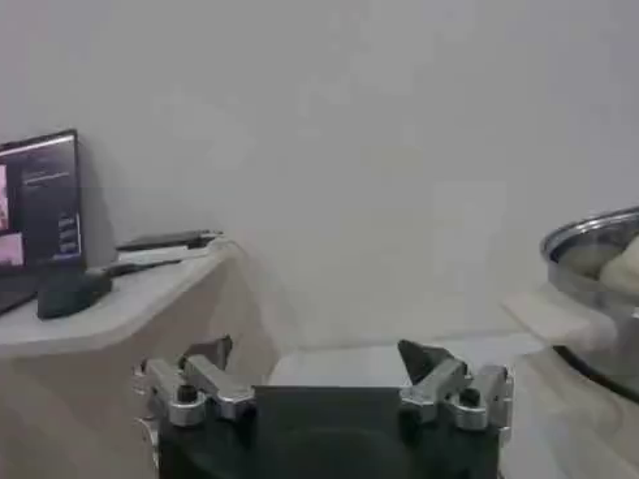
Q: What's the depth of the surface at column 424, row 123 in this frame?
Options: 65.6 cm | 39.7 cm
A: 65.6 cm
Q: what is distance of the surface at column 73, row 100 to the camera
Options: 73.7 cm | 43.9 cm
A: 73.7 cm
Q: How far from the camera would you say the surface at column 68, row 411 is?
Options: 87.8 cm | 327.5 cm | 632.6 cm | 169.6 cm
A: 87.8 cm
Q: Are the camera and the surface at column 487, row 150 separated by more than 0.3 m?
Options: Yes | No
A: Yes
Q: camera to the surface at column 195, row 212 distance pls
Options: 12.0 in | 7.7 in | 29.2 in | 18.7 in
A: 29.2 in
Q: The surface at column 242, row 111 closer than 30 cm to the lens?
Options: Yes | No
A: No
